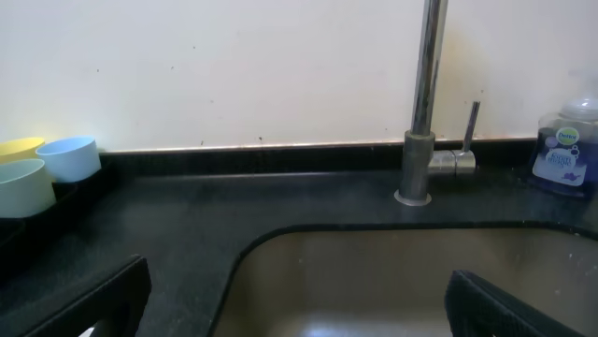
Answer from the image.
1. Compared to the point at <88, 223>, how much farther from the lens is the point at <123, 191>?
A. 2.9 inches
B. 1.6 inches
A
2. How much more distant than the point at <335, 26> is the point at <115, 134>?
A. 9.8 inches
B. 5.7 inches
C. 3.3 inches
C
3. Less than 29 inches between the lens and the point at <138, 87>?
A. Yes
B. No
A
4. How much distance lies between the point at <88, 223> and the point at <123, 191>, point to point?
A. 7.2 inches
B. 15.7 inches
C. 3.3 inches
C
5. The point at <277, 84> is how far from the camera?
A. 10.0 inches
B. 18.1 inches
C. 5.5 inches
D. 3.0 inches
B
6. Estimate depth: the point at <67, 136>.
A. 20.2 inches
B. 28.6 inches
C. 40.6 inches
A
